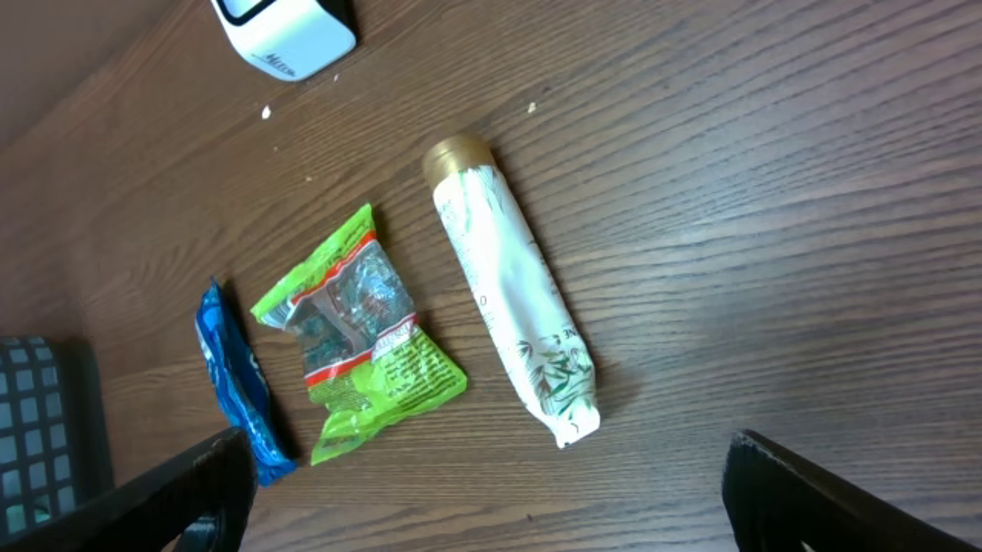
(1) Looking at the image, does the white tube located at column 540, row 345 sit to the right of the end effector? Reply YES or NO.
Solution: YES
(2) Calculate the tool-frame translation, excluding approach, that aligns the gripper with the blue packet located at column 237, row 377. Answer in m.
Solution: 0.231 m left / 0.205 m down
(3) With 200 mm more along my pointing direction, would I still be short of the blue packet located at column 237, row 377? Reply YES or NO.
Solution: YES
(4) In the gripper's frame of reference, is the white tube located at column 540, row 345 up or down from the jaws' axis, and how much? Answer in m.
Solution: 0.093 m down
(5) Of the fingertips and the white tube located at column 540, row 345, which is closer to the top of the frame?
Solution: the white tube located at column 540, row 345
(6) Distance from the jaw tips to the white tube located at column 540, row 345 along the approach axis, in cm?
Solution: ~18.3 cm
